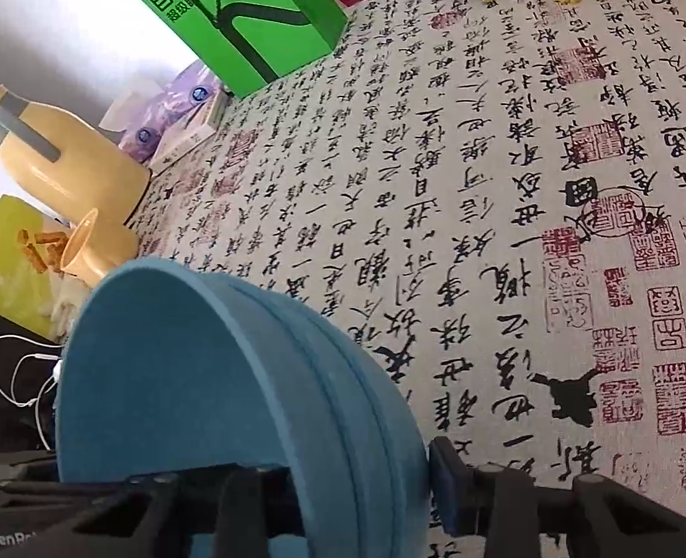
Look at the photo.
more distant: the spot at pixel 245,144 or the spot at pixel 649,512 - the spot at pixel 245,144
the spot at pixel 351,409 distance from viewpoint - 10.4 centimeters
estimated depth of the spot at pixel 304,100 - 50.4 centimeters
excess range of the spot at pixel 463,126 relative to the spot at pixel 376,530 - 23.4 centimeters
